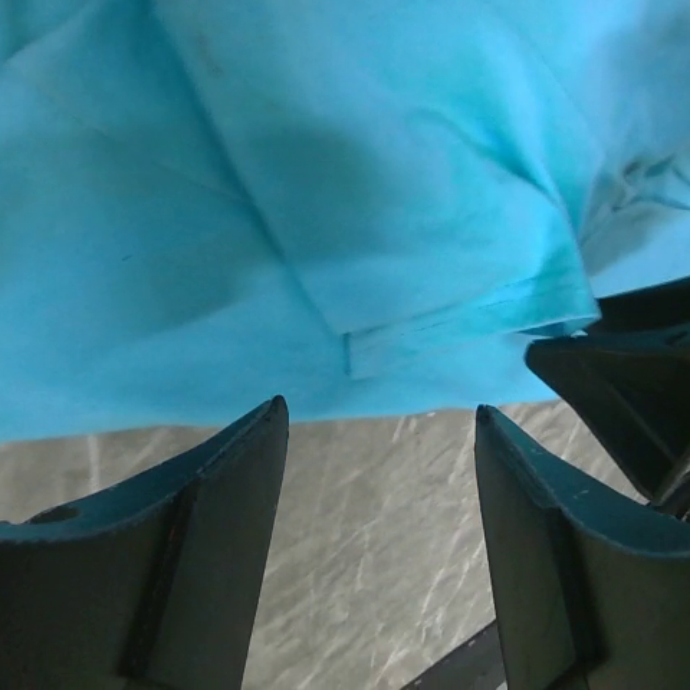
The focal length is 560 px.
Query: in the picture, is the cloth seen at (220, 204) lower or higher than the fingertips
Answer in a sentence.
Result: The cloth seen at (220, 204) is higher in the picture.
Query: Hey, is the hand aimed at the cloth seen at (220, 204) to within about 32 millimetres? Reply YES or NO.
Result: NO
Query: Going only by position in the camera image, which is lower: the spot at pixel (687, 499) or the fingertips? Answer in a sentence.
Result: The spot at pixel (687, 499) is lower in the camera image.
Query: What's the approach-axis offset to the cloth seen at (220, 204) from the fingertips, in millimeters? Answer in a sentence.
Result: Only counting the approach direction, the cloth seen at (220, 204) is forward of the fingertip plane by 54 millimetres.
